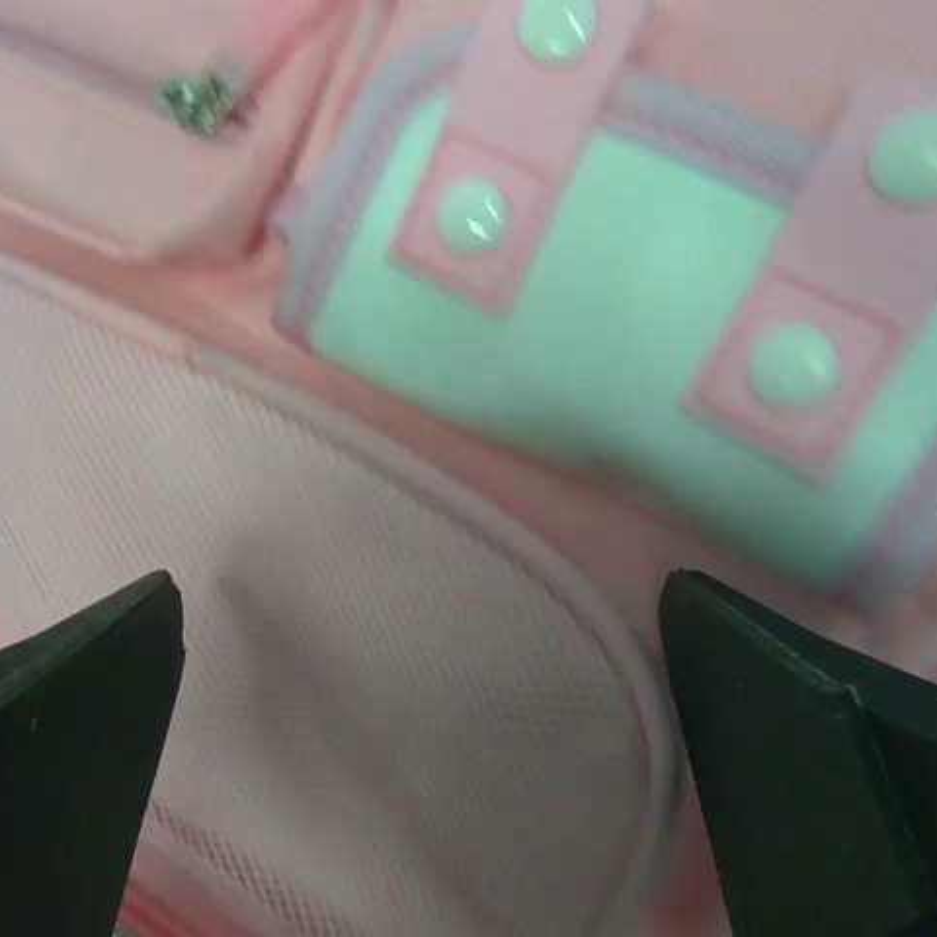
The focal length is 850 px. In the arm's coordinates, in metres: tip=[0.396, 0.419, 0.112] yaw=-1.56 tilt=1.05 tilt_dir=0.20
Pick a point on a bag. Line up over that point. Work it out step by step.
Bag: at (408, 313)
Going straight down, the gripper lands at: (426, 585)
Offset right in the image: about 0.000 m
Offset up in the image: about 0.048 m
Image right, in the arm's axes = (cos(yaw), sin(yaw)) = (cos(-1.56), sin(-1.56)) = (0.011, -1.000)
Image up, in the arm's axes = (-sin(yaw), cos(yaw)) = (1.000, 0.011)
Move = offset right * image right + offset up * image up = 0.000 * (0.011, -1.000) + 0.048 * (1.000, 0.011) = (0.048, 0.001) m
Goal = tip + move = (0.396, 0.419) + (0.048, 0.001) = (0.444, 0.420) m
Distance to move = sqrt(0.048^2 + 0.001^2) = 0.048 m
Lined up before moving (within 0.02 m)? 0.048 >= 0.02, so no
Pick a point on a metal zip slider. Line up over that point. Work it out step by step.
Metal zip slider: at (196, 98)
Going straight down, the gripper lands at: (426, 585)
Offset right in the image: about -0.041 m
Offset up in the image: about 0.092 m
Image right, in the arm's axes = (cos(yaw), sin(yaw)) = (cos(-1.56), sin(-1.56)) = (0.011, -1.000)
Image up, in the arm's axes = (-sin(yaw), cos(yaw)) = (1.000, 0.011)
Move = offset right * image right + offset up * image up = -0.041 * (0.011, -1.000) + 0.092 * (1.000, 0.011) = (0.092, 0.042) m
Goal = tip + move = (0.396, 0.419) + (0.092, 0.042) = (0.488, 0.461) m
Distance to move = sqrt(0.092^2 + 0.042^2) = 0.101 m
Lined up before moving (within 0.02 m)? 0.101 >= 0.02, so no
